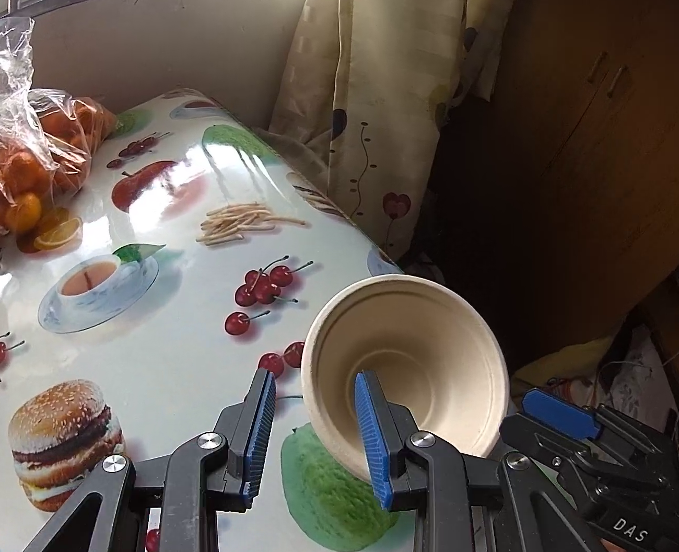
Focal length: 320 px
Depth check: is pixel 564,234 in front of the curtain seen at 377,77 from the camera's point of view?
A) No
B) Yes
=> A
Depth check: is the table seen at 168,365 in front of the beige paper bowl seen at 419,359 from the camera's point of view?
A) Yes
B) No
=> A
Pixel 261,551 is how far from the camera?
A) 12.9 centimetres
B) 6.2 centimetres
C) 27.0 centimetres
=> A
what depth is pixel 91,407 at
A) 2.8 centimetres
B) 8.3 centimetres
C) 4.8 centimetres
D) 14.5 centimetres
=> D
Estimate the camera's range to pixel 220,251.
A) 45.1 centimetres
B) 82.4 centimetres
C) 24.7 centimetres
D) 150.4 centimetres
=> C
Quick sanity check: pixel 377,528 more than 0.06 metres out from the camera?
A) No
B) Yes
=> B
